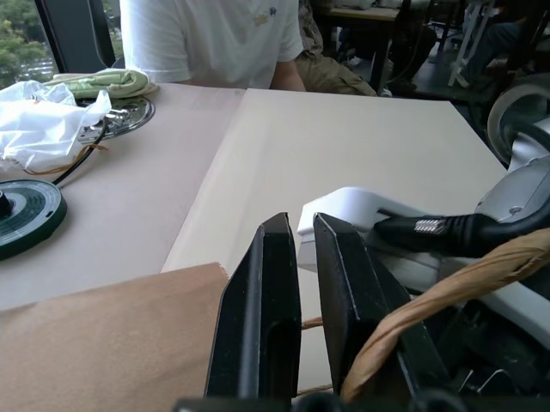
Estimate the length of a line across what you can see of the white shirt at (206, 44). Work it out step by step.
True span: about 41.9 cm
Opposite edges: (124, 44), (302, 44)
Apparent span = 302 - 124 = 178 px
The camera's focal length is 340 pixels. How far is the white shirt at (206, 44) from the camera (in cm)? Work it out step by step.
Distance from the camera = focal length * true span / apparent span = 340 * 41.9 / 178 = 80.0 cm
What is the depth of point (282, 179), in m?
0.408
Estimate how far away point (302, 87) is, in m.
0.898
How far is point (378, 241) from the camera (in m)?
0.131
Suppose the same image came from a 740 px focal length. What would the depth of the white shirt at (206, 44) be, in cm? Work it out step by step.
Distance from the camera = focal length * true span / apparent span = 740 * 41.9 / 178 = 174.2 cm
